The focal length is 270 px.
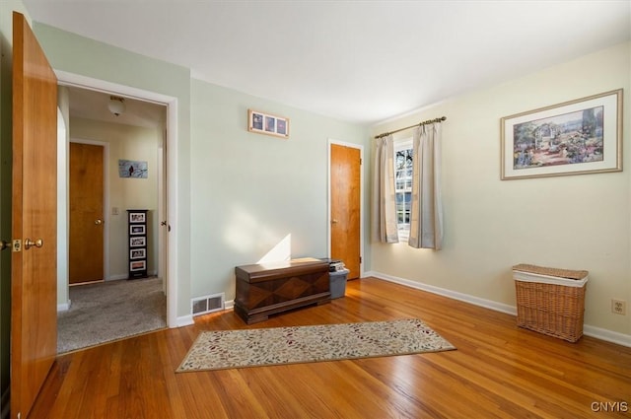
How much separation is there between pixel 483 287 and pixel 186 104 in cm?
369

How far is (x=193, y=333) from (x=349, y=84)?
291cm

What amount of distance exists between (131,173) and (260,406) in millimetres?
4335

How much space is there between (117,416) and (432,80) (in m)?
3.63

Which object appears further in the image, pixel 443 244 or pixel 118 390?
pixel 443 244

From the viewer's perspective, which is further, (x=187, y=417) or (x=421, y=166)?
(x=421, y=166)

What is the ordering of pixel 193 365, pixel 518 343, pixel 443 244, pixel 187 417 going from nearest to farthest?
pixel 187 417, pixel 193 365, pixel 518 343, pixel 443 244

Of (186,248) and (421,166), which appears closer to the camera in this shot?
(186,248)

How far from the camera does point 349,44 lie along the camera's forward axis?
7.30ft

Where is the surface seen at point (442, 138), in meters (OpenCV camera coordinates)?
(1.61, -0.90, 3.43)

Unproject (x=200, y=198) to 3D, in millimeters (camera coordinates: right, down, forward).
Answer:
(-1201, -113, 2828)

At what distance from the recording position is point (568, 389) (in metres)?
1.63

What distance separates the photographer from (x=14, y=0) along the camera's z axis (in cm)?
165

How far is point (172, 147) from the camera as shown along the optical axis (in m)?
2.52

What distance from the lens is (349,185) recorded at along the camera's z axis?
13.9ft

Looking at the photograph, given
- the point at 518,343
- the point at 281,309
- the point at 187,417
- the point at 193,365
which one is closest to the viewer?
the point at 187,417

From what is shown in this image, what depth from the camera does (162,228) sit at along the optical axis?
3307 mm

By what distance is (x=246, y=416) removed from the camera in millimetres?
1430

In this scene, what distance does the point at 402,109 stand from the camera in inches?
146

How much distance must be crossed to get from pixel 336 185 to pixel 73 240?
157 inches

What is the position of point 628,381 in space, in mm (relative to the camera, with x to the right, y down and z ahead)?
(1983, 1087, 1714)

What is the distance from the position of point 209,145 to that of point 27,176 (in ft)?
5.33

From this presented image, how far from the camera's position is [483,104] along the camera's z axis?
304cm
